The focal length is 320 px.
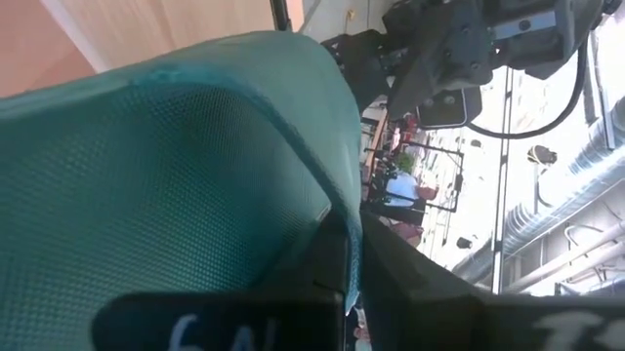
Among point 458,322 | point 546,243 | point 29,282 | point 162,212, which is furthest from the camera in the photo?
point 546,243

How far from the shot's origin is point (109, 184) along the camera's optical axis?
7.7 centimetres

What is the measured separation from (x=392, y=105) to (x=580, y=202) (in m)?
3.987

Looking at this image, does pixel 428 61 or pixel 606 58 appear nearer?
pixel 428 61

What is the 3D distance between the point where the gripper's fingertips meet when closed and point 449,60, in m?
0.169

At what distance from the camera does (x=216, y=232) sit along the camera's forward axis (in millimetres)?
97

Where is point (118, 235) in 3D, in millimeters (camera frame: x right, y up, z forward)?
(-49, -15, 79)

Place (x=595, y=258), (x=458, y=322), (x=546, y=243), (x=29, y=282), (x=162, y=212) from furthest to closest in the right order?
(x=546, y=243) → (x=595, y=258) → (x=162, y=212) → (x=29, y=282) → (x=458, y=322)

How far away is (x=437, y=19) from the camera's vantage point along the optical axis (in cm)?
20.9

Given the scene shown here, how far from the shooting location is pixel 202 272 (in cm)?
9.3

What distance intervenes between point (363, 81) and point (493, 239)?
4.187m

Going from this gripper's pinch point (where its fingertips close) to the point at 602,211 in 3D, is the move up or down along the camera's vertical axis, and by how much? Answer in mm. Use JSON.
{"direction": "down", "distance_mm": 333}

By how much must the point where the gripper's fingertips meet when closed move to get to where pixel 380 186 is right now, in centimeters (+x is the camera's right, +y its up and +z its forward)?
(85.7, -13.5, 395.6)

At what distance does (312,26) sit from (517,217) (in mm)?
3188

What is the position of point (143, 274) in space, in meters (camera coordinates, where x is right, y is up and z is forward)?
(-0.045, -0.026, 0.083)

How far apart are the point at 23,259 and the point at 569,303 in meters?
0.095

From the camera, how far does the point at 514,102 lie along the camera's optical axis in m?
3.825

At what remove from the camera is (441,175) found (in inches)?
156.39

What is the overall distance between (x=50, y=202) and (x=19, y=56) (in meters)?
0.285

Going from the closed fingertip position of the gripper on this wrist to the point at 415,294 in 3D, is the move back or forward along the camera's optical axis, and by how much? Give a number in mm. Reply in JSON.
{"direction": "back", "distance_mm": 53}

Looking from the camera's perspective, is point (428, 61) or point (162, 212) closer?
point (162, 212)

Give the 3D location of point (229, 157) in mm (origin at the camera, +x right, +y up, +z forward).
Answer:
(-25, 5, 98)

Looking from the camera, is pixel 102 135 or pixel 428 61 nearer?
pixel 102 135

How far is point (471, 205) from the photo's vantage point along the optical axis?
3.856 meters

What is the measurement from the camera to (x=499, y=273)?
3685 millimetres

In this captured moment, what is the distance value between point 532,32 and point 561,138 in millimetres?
4420

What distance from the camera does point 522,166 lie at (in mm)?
3783
